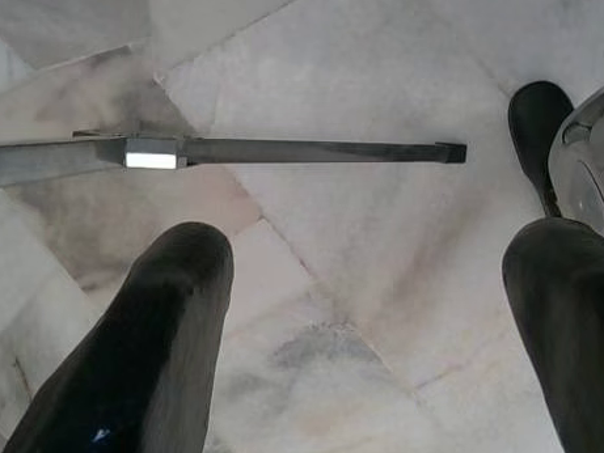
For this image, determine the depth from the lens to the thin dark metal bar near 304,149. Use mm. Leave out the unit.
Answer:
460
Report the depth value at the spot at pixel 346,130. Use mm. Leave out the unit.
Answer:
619
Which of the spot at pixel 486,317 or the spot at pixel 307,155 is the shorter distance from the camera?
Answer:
spot at pixel 307,155
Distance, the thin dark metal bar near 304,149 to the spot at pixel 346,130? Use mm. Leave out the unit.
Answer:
174
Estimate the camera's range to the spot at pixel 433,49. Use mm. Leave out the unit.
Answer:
576
